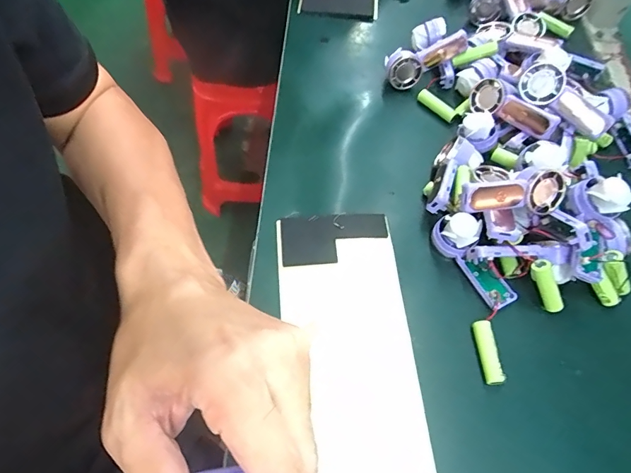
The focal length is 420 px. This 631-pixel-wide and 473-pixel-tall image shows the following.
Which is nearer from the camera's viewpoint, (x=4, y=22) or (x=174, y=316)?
(x=174, y=316)

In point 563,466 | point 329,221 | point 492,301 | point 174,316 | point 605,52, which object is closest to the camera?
point 174,316

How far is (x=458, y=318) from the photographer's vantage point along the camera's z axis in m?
0.380

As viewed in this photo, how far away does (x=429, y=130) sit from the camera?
48.6 cm

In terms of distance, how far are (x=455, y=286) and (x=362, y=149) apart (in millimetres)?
190

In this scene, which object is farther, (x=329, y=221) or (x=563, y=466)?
(x=329, y=221)

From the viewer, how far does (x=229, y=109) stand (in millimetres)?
1027

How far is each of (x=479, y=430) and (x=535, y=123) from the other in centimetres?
30.0

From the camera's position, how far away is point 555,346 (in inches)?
14.36

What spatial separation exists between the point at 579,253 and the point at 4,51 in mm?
419

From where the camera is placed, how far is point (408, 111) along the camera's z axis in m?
0.510

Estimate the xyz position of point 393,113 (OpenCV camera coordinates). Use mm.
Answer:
(92, -148, 512)

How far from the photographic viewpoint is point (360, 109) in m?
0.513

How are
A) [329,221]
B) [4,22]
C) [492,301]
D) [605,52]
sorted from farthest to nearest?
[605,52] → [329,221] → [492,301] → [4,22]

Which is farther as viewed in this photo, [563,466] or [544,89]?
[544,89]

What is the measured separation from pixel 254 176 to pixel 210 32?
0.725m

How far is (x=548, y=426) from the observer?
33.4 cm

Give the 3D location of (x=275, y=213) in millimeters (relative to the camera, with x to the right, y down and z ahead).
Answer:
(-41, -23, 424)

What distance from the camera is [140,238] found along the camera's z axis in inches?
9.46

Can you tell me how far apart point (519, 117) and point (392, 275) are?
21.9 cm

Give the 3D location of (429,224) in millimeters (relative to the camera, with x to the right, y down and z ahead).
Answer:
(112, -12, 423)

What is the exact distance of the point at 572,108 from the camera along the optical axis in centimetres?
43.6

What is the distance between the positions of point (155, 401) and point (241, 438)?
0.046 m
